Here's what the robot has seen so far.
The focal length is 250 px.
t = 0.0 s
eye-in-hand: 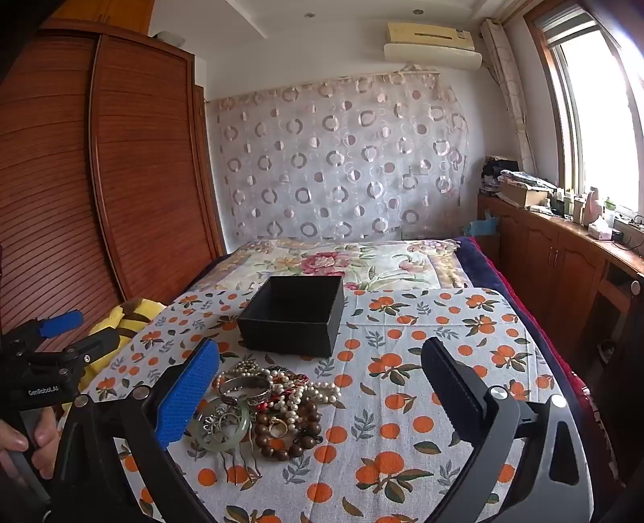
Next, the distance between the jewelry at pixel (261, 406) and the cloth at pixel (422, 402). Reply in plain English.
approx 0.170 m

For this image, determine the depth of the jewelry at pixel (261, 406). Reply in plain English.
Depth: 0.224 m.

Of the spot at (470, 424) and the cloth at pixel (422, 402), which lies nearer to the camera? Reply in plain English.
The spot at (470, 424) is nearer.

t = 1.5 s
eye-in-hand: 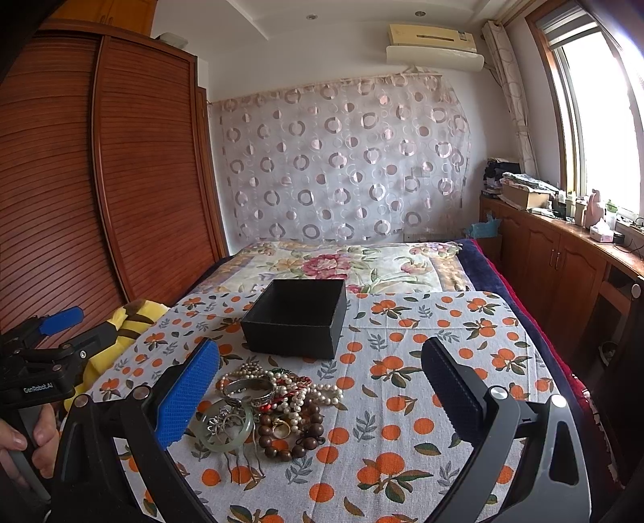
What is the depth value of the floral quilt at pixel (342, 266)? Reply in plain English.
Estimated at 1.270 m.

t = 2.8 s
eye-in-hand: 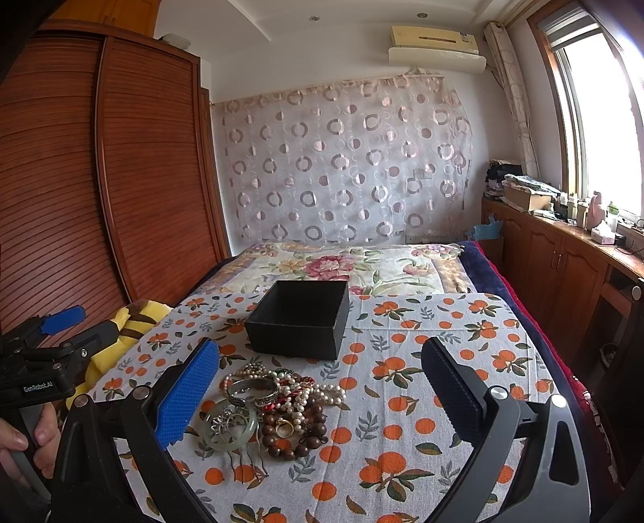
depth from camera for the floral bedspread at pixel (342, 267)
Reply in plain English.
1.281 m or so.

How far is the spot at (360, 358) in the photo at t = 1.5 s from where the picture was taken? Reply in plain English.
Roughly 0.312 m from the viewpoint.

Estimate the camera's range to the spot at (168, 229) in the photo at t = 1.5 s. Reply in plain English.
Its depth is about 1.047 m.

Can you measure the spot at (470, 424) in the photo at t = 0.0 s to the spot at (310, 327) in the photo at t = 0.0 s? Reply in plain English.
Roughly 0.243 m.

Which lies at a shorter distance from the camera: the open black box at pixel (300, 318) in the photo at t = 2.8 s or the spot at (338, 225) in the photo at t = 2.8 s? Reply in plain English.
Pretty sure it's the open black box at pixel (300, 318) in the photo at t = 2.8 s.

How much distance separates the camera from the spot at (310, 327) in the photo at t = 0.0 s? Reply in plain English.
Roughly 0.292 m.

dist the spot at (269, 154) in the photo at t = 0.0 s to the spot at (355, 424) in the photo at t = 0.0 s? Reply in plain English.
They're about 2.271 m apart.

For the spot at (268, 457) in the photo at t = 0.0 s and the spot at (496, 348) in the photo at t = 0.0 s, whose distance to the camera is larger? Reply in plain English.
I'd go with the spot at (496, 348) in the photo at t = 0.0 s.

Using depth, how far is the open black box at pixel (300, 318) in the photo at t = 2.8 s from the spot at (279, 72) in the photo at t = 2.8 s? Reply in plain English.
Best guess: 2.398 m.

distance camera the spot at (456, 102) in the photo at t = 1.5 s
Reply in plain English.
1.558 m from the camera.

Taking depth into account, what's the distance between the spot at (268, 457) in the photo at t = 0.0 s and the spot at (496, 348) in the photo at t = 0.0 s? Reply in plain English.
0.310 m or so.

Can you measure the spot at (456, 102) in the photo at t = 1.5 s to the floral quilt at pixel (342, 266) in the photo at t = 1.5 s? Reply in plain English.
It's about 1.840 m.

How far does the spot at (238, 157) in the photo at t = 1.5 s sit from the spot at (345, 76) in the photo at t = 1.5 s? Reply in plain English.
It's about 1.271 m.

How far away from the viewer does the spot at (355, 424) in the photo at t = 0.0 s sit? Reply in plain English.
The camera is 0.215 m from the spot at (355, 424) in the photo at t = 0.0 s.

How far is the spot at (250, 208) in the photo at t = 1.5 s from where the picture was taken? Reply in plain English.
Approximately 2.309 m.

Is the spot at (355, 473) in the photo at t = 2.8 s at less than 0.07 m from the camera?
no

